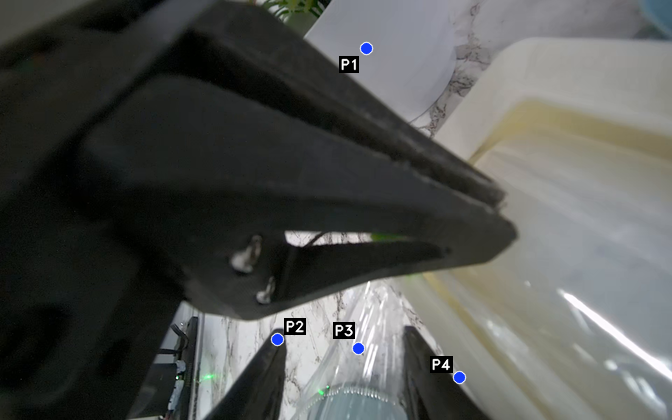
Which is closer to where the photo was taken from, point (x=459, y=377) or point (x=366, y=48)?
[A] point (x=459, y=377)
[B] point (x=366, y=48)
A
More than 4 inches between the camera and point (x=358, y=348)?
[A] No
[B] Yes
B
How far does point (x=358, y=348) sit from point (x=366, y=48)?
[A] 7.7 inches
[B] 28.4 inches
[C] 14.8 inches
A
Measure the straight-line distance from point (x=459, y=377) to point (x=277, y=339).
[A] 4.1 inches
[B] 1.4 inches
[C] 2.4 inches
A
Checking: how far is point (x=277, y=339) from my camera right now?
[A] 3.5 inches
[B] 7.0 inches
A
